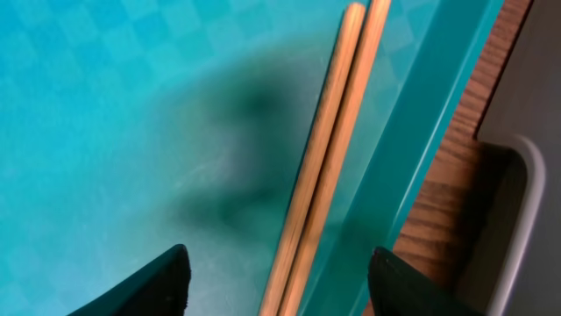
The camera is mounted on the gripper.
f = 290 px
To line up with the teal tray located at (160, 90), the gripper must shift left.
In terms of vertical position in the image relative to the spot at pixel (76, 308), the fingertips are further up.
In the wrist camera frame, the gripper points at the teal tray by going up.
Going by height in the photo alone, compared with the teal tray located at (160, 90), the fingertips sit lower.
